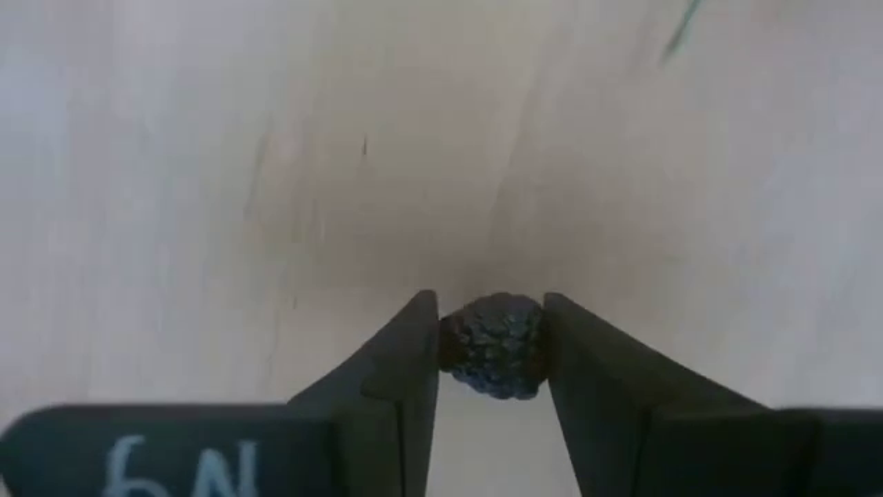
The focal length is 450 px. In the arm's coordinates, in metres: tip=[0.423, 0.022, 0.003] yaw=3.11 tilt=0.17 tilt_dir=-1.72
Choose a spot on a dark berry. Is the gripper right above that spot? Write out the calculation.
Dark berry: pixel (493, 347)
Spot straight below the gripper: (484, 323)
Offset right in the image ≈ 0.001 m
Offset up in the image ≈ -0.001 m
Image right, in the arm's axes = (cos(yaw), sin(yaw)) = (cos(3.11), sin(3.11)) = (-1.000, 0.032)
Image up, in the arm's axes = (-sin(yaw), cos(yaw)) = (-0.032, -1.000)
Move = offset right × image right + offset up × image up = 0.001 × (-1.000, 0.032) + (-0.001) × (-0.032, -1.000) = (-0.001, 0.001) m
Target = tip + move = (0.423, 0.022) + (-0.001, 0.001) = (0.422, 0.023) m
Distance to move = √((-0.001)² + 0.001²) = 0.001 m
Lined up (within 0.02 m)? 0.001 < 0.02, so yes
